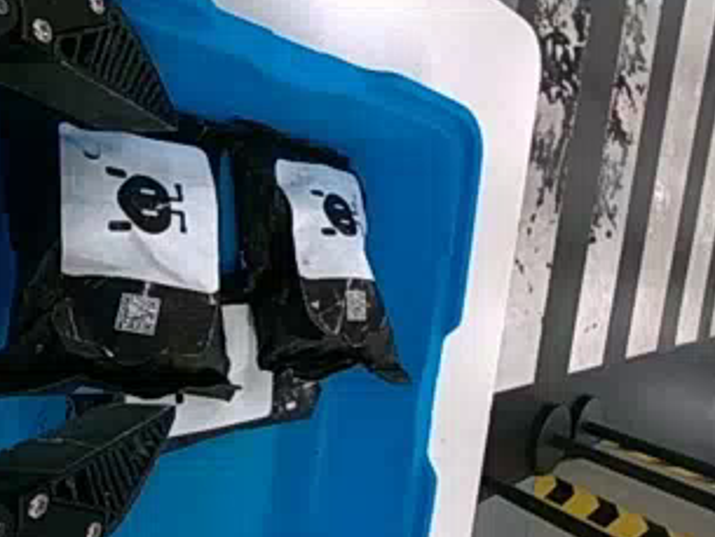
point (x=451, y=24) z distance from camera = 35.4 cm
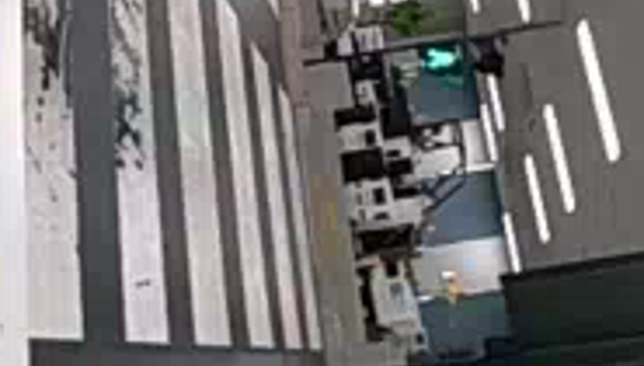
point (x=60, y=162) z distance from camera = 222.9 cm
